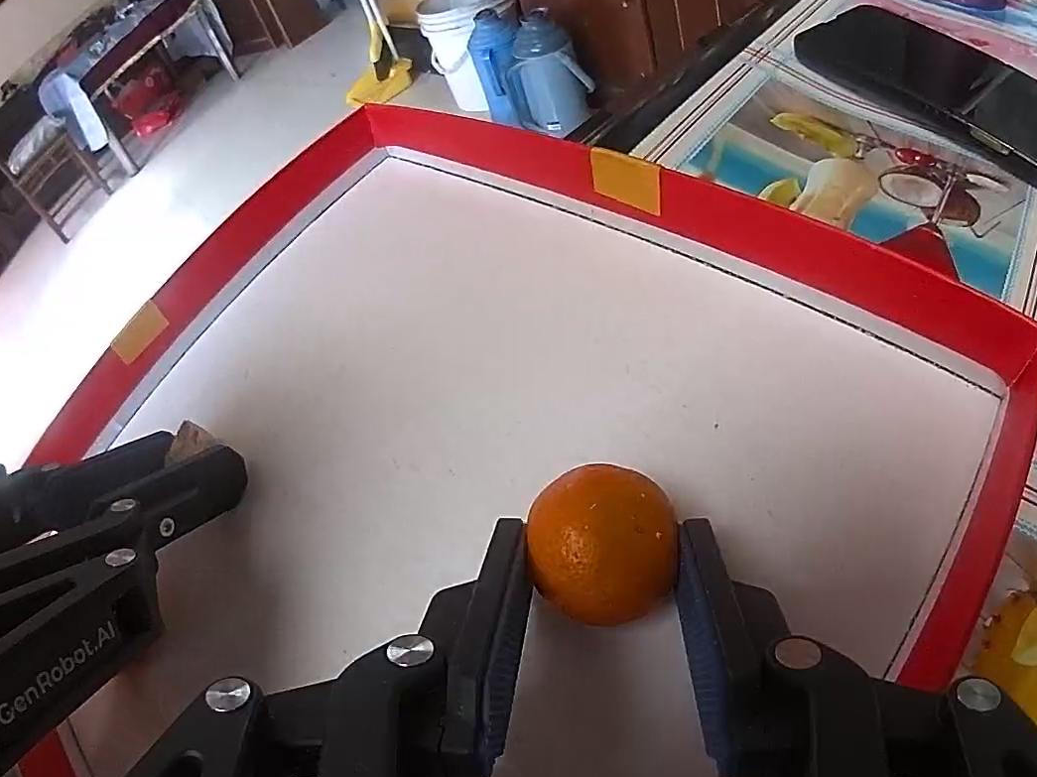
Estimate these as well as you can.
If a visual-servo error is the orange at (601, 559)'s pixel position minus the black phone's, does the x part of that error point left or right?
Answer: left
A shout from the camera bounces off each object. Which of the orange at (601, 559) or the black phone sends its echo back quicker?
Answer: the orange
Tapping the orange at (601, 559) on its right side as the camera sees it: will that move the orange at (601, 559) away from the black phone?
Answer: yes
